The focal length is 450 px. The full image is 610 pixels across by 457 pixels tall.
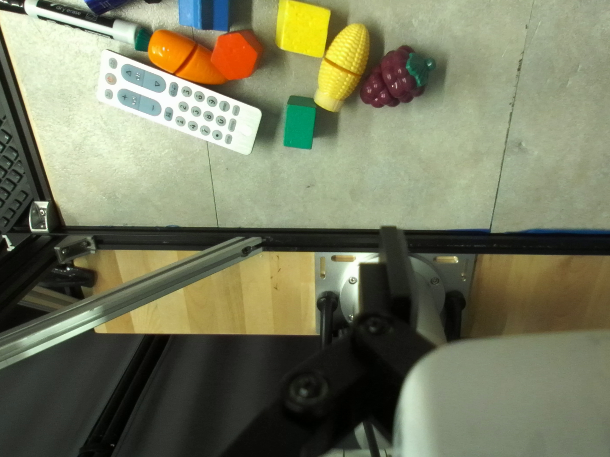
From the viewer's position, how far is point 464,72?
42.0 centimetres

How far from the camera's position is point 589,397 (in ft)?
0.217

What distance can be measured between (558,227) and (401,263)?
448mm

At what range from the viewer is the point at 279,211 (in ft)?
1.655

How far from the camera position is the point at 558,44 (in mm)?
401

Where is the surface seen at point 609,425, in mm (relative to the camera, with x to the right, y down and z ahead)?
(44, 28, 62)

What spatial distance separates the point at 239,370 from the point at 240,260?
69.1 cm

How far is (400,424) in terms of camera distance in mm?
72

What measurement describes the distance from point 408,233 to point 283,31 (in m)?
0.250

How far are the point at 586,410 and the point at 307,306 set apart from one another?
509mm

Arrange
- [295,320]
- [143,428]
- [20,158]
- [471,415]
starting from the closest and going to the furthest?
[471,415], [20,158], [295,320], [143,428]

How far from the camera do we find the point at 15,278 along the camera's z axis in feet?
1.460

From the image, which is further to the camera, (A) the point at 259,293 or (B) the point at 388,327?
(A) the point at 259,293

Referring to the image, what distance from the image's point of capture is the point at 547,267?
517mm

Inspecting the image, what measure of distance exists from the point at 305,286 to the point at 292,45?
0.279m

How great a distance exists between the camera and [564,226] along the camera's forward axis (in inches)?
19.16

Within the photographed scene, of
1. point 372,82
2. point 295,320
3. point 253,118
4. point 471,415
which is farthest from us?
point 295,320

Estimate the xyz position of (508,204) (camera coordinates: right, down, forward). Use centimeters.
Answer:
(22.3, -2.7, 47.9)

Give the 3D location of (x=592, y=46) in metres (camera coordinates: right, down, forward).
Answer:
(0.266, -0.169, 0.399)

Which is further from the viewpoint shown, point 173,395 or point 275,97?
point 173,395

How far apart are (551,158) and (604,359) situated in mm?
442

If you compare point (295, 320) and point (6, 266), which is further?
point (295, 320)

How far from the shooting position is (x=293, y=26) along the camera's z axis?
1.268 ft
